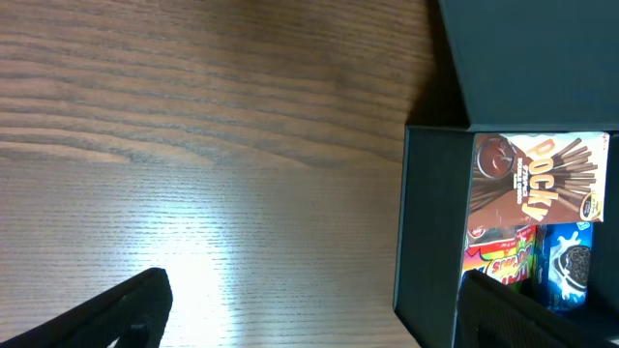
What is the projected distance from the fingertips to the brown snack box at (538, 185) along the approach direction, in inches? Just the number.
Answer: 6
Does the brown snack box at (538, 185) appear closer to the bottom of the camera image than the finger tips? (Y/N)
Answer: N.
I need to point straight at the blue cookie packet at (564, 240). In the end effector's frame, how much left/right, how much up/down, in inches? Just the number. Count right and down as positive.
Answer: (9, 4)
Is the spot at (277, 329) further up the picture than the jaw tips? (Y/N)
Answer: N.
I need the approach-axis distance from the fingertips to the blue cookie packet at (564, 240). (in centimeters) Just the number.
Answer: 16
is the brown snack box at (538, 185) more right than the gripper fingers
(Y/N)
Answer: Y.
